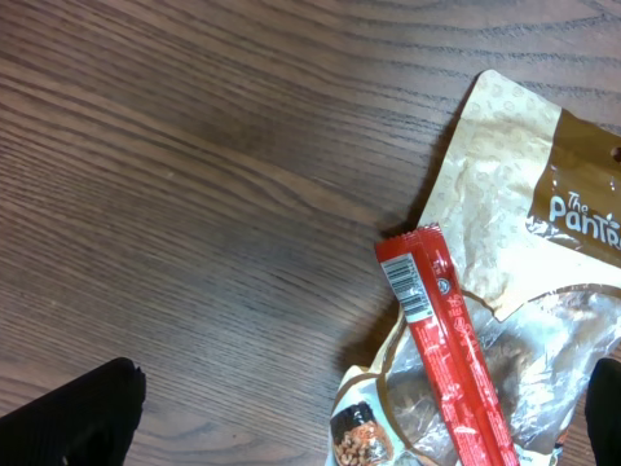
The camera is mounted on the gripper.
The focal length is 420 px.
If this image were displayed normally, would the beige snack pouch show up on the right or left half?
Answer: right
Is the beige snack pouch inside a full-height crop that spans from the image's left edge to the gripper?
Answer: no
